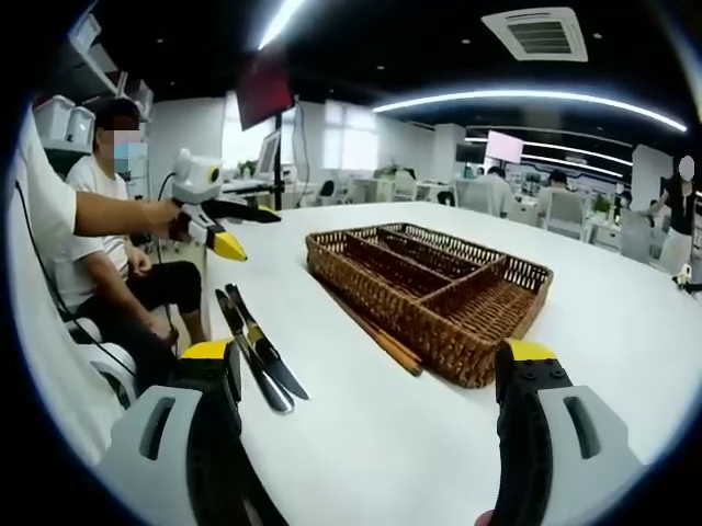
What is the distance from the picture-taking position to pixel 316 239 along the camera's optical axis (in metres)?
0.418

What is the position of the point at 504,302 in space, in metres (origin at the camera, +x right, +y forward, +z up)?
(0.215, 0.296, -0.083)

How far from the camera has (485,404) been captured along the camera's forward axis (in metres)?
0.147

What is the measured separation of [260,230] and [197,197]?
0.399m

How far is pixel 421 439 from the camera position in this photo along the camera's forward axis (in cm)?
12.2

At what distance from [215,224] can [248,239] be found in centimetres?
31.7

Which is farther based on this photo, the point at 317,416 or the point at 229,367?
the point at 317,416

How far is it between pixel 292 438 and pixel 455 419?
127mm

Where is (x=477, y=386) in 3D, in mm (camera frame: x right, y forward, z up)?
(107, 166, -127)

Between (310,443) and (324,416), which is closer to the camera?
(310,443)

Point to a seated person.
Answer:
(110, 252)

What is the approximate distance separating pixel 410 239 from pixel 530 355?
0.362 metres

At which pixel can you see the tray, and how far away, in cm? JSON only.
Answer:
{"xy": [444, 338], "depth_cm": 18.2}

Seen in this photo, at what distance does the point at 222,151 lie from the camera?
308.3 cm

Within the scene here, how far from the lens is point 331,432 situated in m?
0.129

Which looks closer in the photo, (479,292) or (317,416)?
(317,416)

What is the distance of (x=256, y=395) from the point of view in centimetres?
15.0

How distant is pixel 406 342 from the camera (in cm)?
22.3

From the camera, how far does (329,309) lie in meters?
0.297
